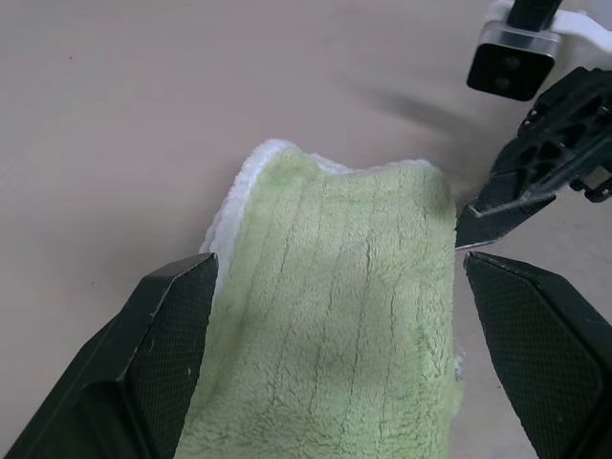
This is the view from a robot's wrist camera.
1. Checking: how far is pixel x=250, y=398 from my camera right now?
4.6 inches
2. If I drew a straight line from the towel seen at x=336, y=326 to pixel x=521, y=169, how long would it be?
3.7 inches
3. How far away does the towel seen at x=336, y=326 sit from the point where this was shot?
5.3 inches
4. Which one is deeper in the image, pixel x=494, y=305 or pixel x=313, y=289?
Pixel x=313, y=289
